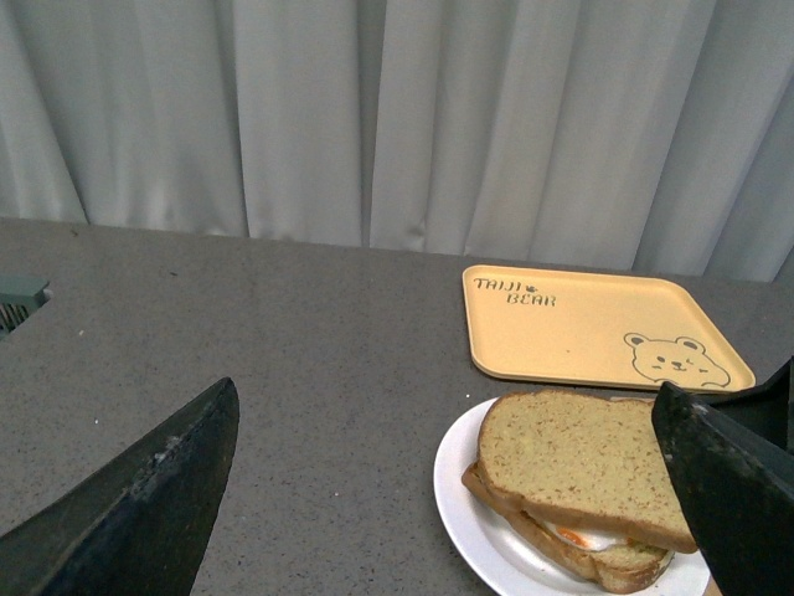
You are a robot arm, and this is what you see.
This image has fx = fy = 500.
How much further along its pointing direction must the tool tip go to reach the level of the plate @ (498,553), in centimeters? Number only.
12.8
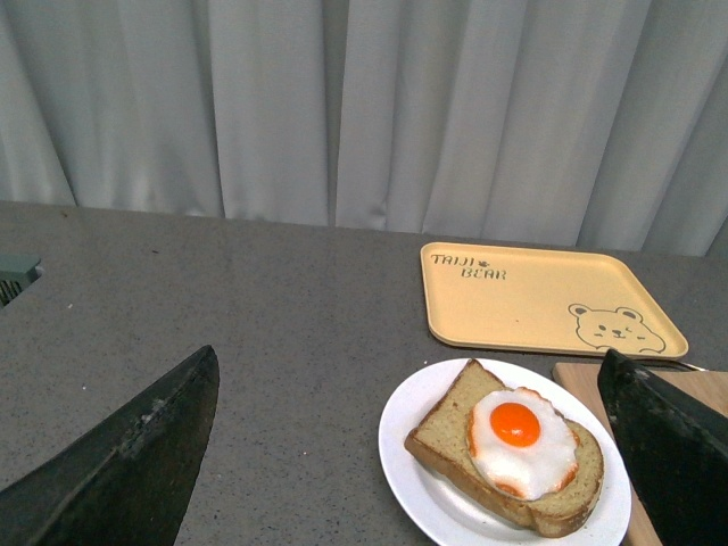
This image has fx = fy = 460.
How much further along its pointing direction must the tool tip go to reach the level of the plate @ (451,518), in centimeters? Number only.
12.0
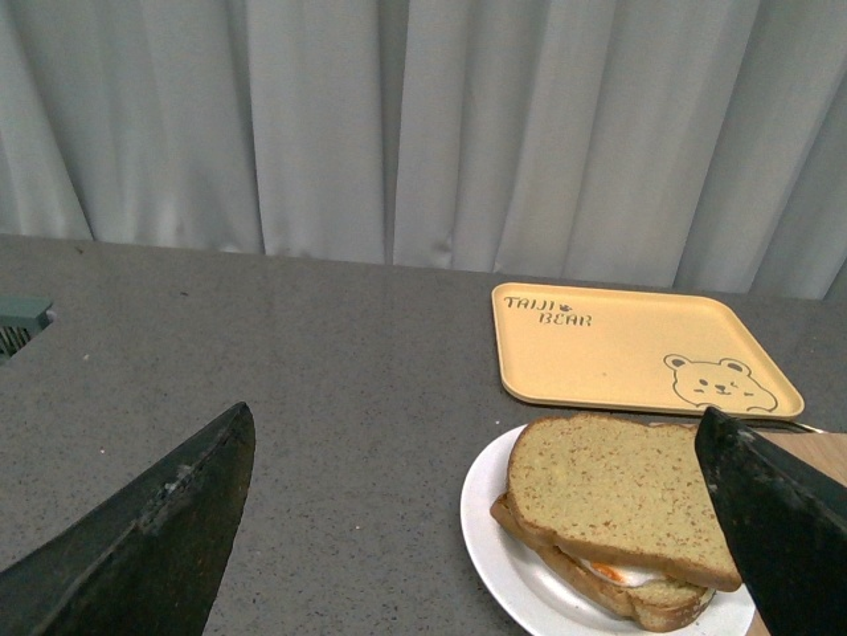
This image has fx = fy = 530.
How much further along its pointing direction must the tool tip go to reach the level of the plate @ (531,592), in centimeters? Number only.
12.5
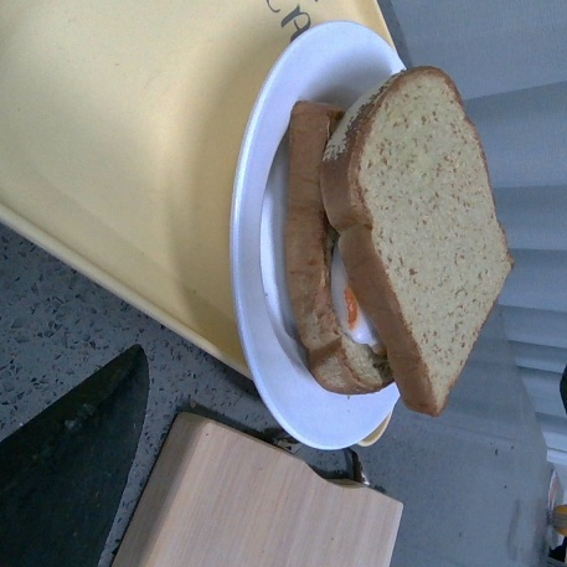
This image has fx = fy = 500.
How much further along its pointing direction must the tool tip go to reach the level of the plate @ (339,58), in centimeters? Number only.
15.4
